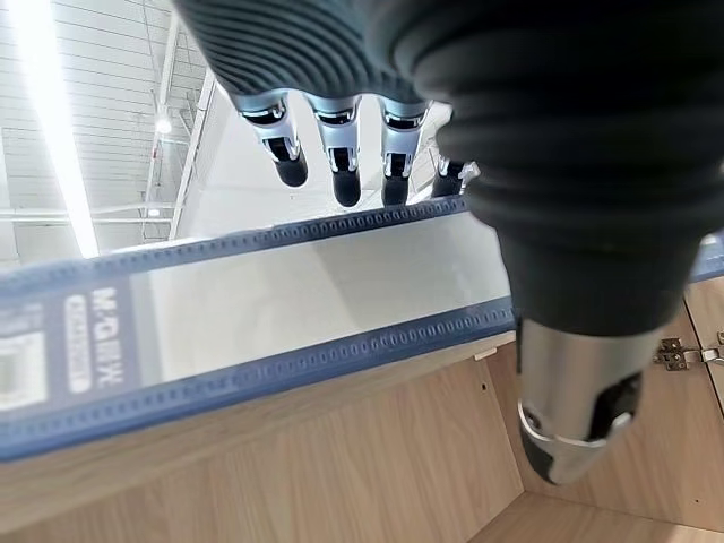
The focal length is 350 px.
### Which is nearer to us in this shot, the spot at pixel (329, 322) or the spot at pixel (283, 33)?
spot at pixel (283, 33)

### does the spot at pixel (240, 347) sit closer to the lens than the spot at pixel (411, 40) does
True or false?
False

### If I'm looking through this camera, how far away is the spot at pixel (514, 195) in centimeters? Round it.
6

### How far is the spot at pixel (86, 458) from me, looking through this camera in centimeters? Round it.
10

